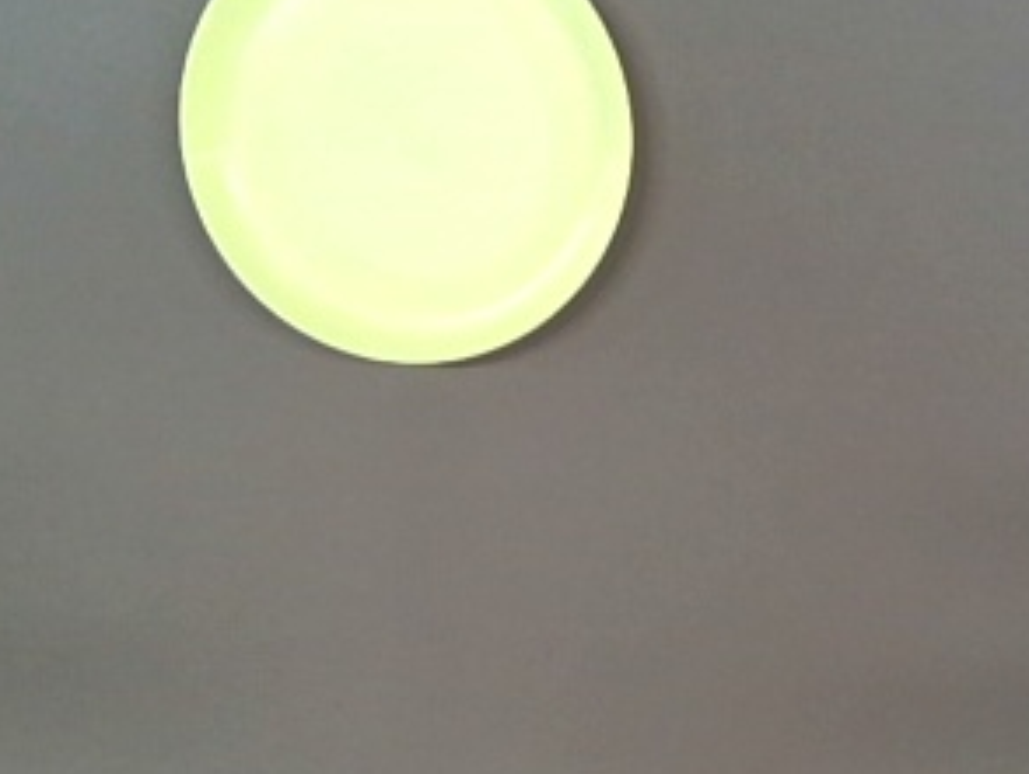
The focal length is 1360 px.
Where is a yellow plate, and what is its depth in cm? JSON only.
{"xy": [400, 89], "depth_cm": 56.3}
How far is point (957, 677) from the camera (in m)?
0.633
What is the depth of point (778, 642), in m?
0.629
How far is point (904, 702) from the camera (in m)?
0.636
